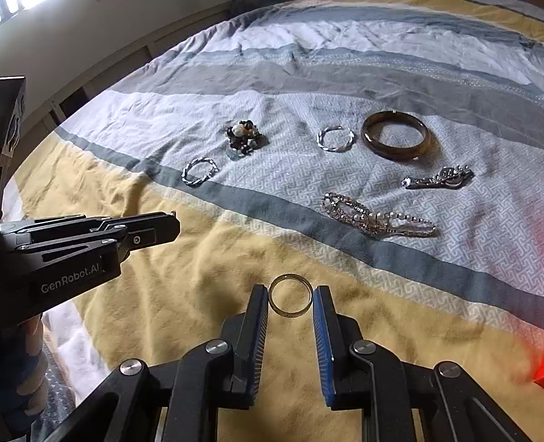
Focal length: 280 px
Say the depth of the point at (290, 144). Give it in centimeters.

28.7 centimeters

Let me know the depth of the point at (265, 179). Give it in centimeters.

25.6 centimeters

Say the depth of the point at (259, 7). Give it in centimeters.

141.3 centimeters

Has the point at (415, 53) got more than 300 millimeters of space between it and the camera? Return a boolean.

true

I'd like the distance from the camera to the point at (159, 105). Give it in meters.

0.487 meters

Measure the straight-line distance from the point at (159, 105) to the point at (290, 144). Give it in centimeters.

34.7 centimeters

